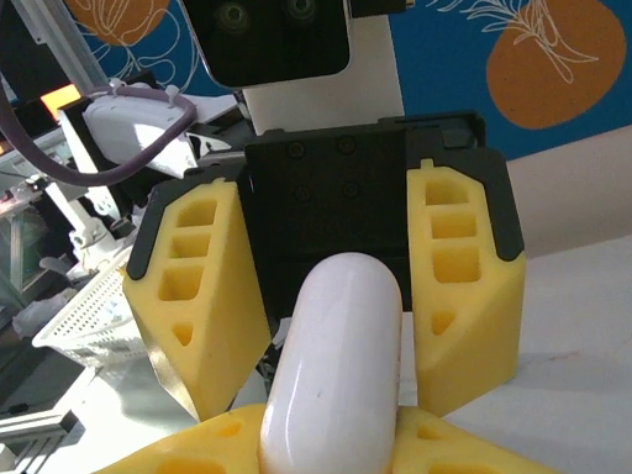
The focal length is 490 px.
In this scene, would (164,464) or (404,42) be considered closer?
(164,464)

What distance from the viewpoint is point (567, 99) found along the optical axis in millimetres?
626

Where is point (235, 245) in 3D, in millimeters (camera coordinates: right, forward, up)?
(-22, 130, -2)

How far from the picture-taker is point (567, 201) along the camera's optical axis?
69.1cm

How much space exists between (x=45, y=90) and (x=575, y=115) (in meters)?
0.790

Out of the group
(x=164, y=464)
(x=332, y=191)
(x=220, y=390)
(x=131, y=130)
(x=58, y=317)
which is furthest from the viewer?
(x=58, y=317)

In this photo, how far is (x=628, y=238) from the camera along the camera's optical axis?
2.075 ft

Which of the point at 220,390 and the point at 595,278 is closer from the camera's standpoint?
the point at 220,390

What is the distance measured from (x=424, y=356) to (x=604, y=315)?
0.542 meters

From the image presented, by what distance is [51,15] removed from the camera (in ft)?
2.187

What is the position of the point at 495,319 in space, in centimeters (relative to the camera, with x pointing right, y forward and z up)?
(3.7, 10.0, -1.7)

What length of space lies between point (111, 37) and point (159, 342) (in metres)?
0.705

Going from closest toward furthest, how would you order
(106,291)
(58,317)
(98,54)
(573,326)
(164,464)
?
(164,464) < (573,326) < (98,54) < (58,317) < (106,291)

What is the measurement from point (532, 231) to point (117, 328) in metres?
0.665

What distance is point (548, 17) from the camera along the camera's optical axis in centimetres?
58.6

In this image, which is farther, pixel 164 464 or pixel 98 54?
pixel 98 54

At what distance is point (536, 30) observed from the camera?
23.41 inches

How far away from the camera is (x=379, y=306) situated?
0.089 m

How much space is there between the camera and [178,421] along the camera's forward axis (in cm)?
67.1

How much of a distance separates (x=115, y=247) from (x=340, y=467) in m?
1.332

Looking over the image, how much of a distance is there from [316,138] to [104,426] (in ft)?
2.411

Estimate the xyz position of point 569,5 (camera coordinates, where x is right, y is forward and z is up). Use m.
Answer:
(0.300, 0.576, 0.274)

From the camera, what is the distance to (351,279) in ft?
0.304
